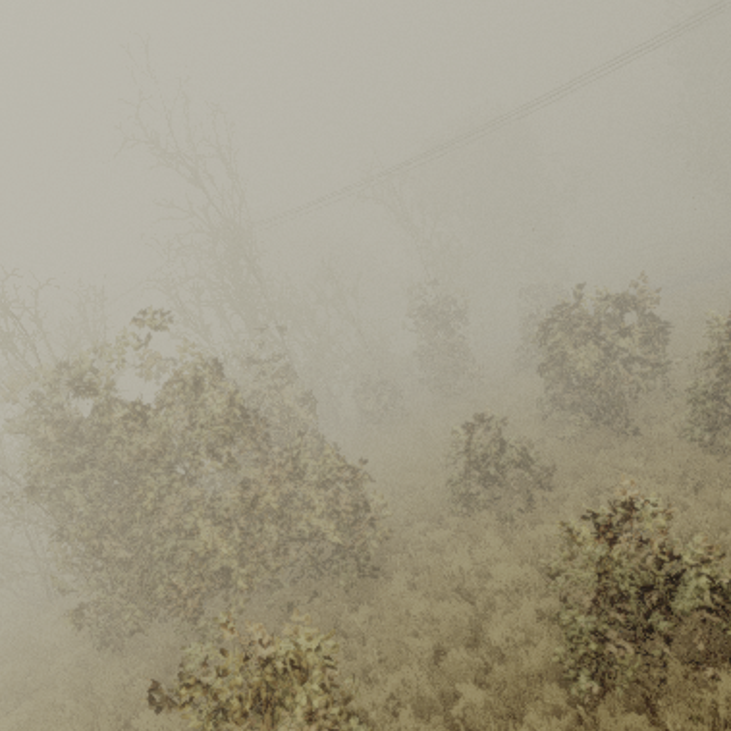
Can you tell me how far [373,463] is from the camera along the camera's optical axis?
66.5ft

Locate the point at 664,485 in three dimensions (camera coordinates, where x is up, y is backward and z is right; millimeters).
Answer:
(-2176, -12350, 5299)

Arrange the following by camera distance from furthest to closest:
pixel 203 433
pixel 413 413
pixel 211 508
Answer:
pixel 413 413 → pixel 211 508 → pixel 203 433

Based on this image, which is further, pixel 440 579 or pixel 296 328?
pixel 296 328

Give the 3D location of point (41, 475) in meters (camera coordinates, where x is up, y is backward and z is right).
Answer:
(-1.96, -10.18, -5.75)

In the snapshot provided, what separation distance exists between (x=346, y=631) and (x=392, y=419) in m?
17.3

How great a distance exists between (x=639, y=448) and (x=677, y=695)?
302 inches

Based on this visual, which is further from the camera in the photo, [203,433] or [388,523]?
[388,523]

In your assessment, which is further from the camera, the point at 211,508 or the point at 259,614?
the point at 259,614

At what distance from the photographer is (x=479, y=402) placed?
24.3m

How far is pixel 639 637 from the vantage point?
6981 mm

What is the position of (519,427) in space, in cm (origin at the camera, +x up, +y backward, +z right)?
(-178, -1888, 428)

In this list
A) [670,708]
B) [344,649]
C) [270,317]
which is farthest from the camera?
[270,317]

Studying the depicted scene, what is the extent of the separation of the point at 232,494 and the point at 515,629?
4902 mm

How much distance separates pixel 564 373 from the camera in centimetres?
1670

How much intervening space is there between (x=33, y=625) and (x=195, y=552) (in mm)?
9402

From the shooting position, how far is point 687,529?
34.6ft

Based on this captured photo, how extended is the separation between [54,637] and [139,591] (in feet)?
16.8

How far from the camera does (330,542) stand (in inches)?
465

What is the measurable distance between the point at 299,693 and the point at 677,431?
11.6 metres

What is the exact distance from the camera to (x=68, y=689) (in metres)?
11.5
